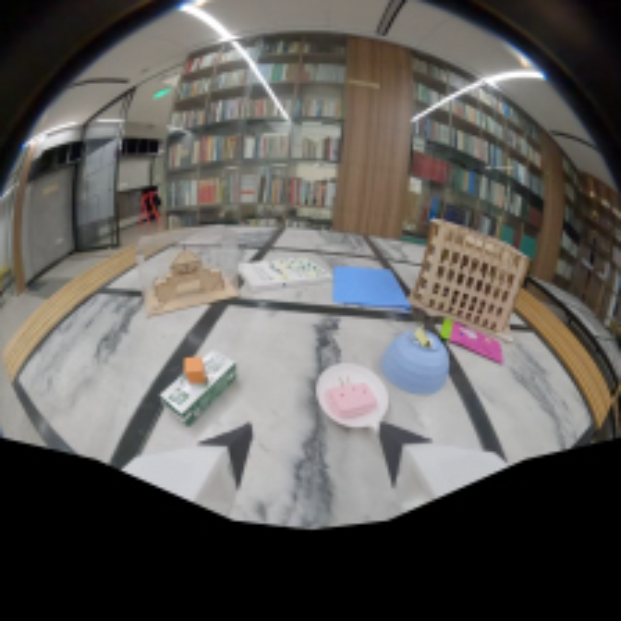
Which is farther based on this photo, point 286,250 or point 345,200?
point 345,200

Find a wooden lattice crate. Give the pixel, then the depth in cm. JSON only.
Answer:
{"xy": [469, 275], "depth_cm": 59.3}

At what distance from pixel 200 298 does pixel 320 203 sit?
1.900 meters

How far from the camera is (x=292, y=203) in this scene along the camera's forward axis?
2212 millimetres

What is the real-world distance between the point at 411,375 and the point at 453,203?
8.373 feet

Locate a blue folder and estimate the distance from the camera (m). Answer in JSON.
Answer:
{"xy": [370, 289], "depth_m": 0.775}

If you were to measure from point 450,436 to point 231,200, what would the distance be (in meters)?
2.560

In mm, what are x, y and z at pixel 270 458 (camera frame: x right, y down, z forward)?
(-53, 193, 274)

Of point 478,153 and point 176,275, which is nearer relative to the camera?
point 176,275

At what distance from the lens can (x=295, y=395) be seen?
383 mm

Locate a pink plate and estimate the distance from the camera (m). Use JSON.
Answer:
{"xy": [350, 395], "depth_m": 0.346}

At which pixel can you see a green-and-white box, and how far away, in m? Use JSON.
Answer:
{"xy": [198, 386], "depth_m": 0.323}

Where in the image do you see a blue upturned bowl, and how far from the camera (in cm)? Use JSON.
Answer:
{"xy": [414, 364], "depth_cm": 39.1}

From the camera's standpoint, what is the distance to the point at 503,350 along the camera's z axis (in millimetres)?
529

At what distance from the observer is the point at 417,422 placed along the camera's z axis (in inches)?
13.27

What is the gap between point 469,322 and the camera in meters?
0.633

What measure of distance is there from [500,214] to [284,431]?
3.202 meters

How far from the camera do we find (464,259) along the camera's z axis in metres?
0.606

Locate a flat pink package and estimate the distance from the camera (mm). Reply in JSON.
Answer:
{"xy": [475, 342], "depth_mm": 542}

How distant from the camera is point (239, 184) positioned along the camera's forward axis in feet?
7.017

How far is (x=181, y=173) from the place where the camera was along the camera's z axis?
211.8cm

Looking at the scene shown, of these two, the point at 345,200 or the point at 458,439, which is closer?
the point at 458,439

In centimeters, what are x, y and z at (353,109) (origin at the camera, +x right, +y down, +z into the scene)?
(42.0, -199.2, 170.4)
